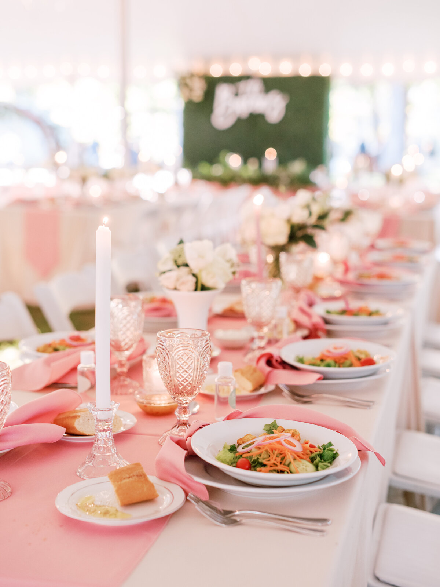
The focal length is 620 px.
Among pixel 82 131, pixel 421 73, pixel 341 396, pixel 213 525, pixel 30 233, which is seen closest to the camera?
pixel 213 525

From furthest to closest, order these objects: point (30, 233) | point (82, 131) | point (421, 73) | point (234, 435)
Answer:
point (82, 131) > point (421, 73) > point (30, 233) > point (234, 435)

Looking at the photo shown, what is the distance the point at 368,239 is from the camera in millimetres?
3336

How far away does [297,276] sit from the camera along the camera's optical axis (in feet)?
6.61

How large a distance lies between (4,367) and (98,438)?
16 centimetres

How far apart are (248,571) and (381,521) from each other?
2.82ft

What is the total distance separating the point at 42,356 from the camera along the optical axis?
1430 millimetres

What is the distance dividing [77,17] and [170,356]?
9.50 metres

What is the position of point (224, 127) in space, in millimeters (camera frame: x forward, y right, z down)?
(12812, 102, -3429)

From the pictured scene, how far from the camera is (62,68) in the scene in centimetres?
1309

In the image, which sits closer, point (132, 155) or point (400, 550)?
point (400, 550)

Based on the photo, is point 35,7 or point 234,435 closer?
point 234,435

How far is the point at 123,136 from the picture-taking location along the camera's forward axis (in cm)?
803

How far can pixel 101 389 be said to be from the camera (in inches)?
32.1

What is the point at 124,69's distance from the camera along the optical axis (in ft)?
25.9

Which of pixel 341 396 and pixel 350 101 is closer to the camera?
pixel 341 396

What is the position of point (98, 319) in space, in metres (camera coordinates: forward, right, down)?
(0.81, -0.16, 0.03)

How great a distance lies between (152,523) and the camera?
0.74 meters

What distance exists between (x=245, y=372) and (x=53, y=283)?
126 centimetres

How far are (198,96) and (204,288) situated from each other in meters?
12.0

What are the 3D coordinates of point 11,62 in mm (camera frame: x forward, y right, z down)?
(12977, -4354, -4821)

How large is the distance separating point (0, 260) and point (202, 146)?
27.8 feet

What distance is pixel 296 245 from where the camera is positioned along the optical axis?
2195 mm
